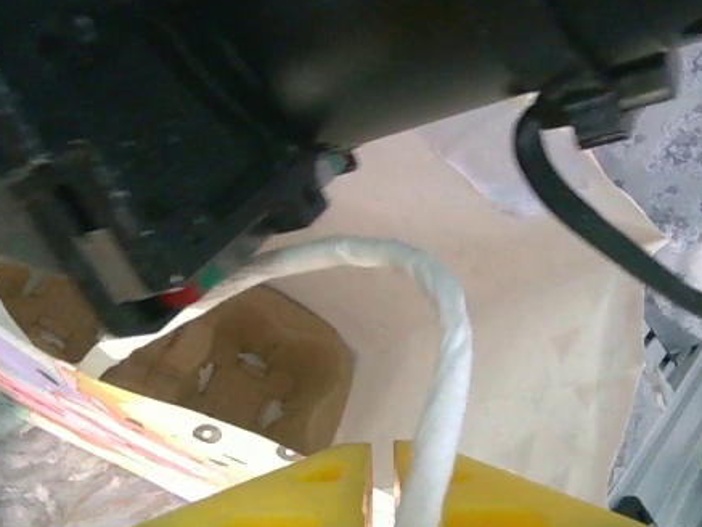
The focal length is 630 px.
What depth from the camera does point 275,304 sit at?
15.10 inches

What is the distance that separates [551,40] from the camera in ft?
0.197

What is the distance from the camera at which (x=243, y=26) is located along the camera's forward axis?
0.069 m

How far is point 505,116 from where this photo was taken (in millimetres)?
224

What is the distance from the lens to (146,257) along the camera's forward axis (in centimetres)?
6.8

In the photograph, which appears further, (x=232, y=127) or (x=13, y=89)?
(x=232, y=127)

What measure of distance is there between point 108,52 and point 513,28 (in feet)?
0.135

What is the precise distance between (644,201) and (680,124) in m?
0.091

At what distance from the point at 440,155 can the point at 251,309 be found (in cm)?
18.0

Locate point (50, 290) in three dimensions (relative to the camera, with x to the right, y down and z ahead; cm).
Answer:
(-16.9, 1.5, 35.9)

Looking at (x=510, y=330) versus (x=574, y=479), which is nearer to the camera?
(x=574, y=479)

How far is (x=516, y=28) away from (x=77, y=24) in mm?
43

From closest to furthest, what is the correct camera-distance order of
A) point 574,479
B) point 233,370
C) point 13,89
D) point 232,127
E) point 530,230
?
point 13,89
point 232,127
point 574,479
point 530,230
point 233,370

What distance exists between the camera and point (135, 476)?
35.9 centimetres

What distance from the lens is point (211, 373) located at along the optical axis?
358 mm

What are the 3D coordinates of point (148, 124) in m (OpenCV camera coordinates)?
(-0.022, -0.015, 0.068)

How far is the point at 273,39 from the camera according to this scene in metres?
0.069

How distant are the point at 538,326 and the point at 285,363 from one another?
0.565ft

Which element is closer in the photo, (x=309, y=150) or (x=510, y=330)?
(x=309, y=150)

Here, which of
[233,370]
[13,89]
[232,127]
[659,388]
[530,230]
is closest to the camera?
[13,89]

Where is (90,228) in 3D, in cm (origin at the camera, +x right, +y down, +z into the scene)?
(-3.0, -0.4, 7.3)

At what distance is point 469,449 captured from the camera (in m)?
0.256

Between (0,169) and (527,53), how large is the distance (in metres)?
0.053
